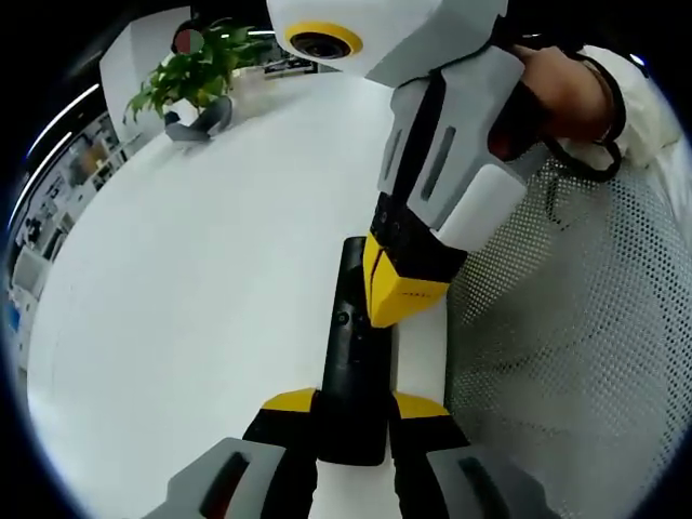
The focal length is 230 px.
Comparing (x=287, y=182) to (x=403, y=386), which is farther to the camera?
(x=287, y=182)

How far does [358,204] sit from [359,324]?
0.416 feet

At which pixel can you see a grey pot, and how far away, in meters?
(202, 121), 0.349 meters

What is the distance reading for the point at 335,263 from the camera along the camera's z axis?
0.176 meters

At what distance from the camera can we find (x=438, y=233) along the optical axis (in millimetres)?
64

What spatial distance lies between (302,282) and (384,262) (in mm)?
89

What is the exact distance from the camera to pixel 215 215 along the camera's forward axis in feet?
0.700

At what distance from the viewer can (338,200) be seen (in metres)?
0.218

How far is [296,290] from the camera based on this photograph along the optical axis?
0.164m

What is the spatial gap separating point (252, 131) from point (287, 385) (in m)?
0.457

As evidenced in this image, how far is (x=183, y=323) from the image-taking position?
0.145 m

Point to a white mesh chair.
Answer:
(573, 324)

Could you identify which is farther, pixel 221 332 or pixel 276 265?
pixel 276 265

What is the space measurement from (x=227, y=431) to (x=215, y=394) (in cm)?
2.8

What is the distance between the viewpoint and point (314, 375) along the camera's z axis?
0.130 meters

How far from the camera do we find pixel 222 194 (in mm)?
235

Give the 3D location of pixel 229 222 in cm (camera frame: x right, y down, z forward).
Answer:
(-13.2, -5.6, 20.6)

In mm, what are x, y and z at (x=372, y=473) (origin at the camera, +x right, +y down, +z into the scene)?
(9, 114, 96)

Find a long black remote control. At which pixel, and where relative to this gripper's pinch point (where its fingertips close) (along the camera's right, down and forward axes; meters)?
[347,324], offset (-0.003, -0.021, 0.010)

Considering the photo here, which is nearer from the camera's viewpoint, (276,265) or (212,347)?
(212,347)

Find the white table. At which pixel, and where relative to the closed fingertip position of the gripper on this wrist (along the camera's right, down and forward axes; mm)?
(195, 281), offset (-142, -46, 43)

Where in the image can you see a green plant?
(195, 69)
